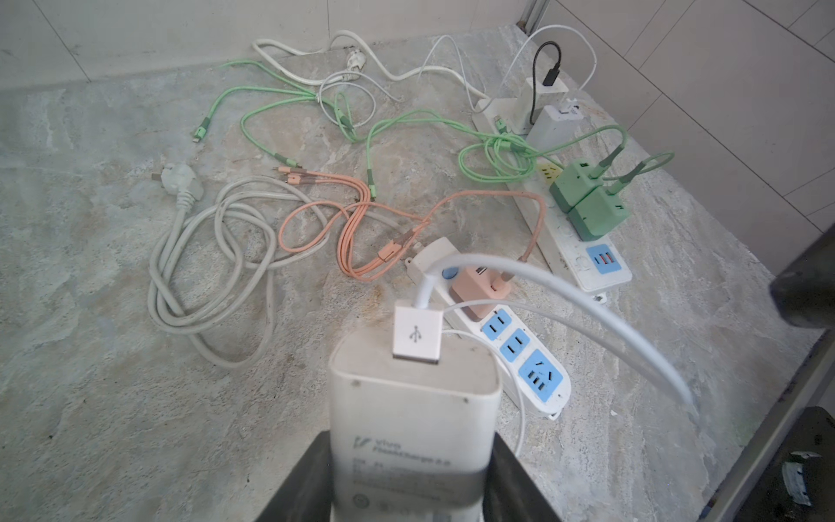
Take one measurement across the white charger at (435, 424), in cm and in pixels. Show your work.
Actual size: about 4.2 cm
Edges: (329, 424), (495, 424)
Size in pixels = 495 - 329 = 166 px
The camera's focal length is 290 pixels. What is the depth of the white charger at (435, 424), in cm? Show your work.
Distance = focal length * actual size / size in pixels = 290 * 4.2 / 166 = 7.3 cm
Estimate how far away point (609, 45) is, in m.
0.55
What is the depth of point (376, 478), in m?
0.08
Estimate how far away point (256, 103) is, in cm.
38.3
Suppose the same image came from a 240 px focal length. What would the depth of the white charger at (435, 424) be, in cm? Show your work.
Distance = focal length * actual size / size in pixels = 240 * 4.2 / 166 = 6.1 cm
